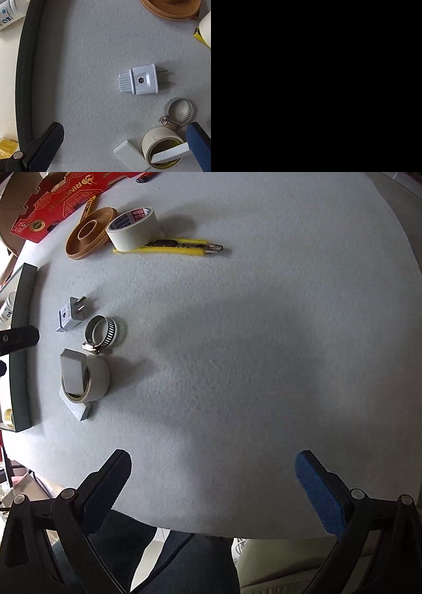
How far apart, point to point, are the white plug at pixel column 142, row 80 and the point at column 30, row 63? 13.7 cm
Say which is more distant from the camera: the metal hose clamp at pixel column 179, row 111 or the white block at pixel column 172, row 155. the metal hose clamp
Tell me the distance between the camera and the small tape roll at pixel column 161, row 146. 14.6 cm
